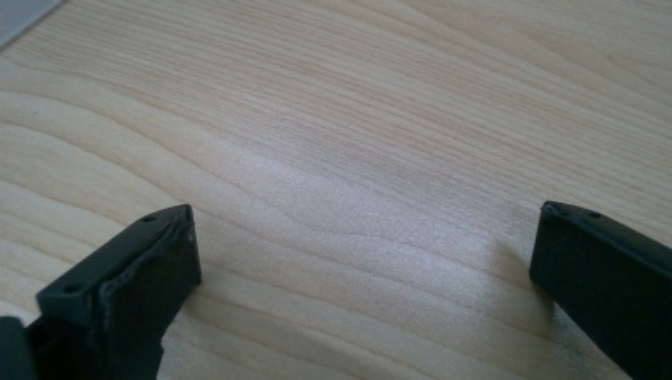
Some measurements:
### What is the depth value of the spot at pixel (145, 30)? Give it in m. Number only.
0.144

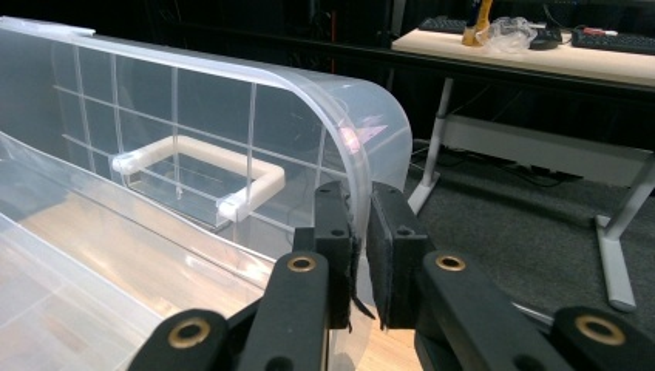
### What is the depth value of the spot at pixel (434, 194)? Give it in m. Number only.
1.565

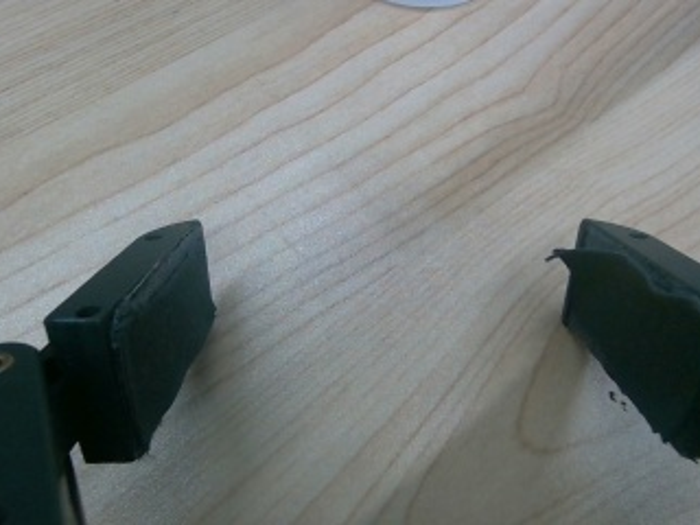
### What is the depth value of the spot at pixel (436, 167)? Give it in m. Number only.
0.119

